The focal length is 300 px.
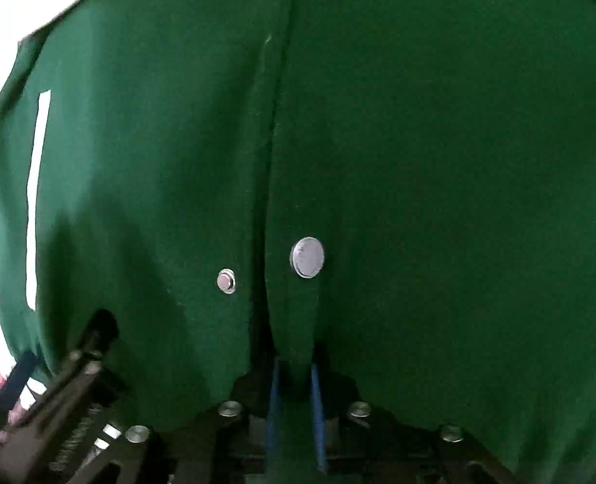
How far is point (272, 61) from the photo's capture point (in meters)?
0.100

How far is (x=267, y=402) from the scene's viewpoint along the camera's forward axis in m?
0.080

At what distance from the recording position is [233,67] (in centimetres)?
10.9

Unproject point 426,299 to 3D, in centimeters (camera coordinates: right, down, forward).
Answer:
(5.0, 2.2, 10.5)

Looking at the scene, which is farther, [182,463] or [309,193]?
[309,193]

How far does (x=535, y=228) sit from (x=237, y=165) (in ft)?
0.423

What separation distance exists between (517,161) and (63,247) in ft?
0.835

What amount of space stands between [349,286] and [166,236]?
3.46 inches

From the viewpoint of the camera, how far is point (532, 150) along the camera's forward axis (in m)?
0.091

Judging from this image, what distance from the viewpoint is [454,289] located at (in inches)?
4.02

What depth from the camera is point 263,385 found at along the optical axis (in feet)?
0.293

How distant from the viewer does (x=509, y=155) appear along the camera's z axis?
0.094m

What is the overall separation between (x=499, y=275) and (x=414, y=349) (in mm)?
48

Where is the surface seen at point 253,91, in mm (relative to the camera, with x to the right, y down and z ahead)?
(-18, -62, 107)

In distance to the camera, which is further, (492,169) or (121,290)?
(121,290)

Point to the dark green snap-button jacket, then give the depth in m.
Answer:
(442, 187), 0.100 m

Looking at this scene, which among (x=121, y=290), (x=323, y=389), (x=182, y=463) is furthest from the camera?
(x=121, y=290)

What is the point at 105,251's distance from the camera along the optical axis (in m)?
0.145
